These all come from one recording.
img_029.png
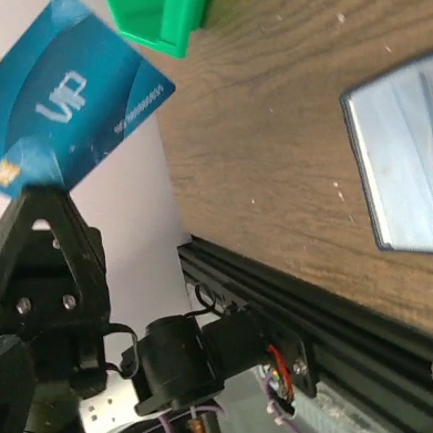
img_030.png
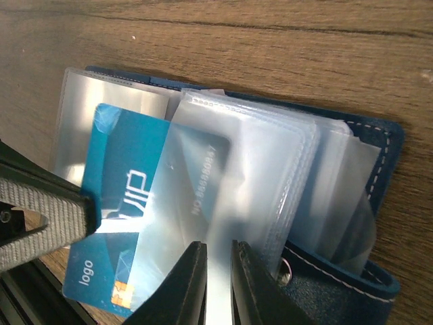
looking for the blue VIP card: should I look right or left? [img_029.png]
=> Left
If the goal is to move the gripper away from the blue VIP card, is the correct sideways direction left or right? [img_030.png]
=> Right
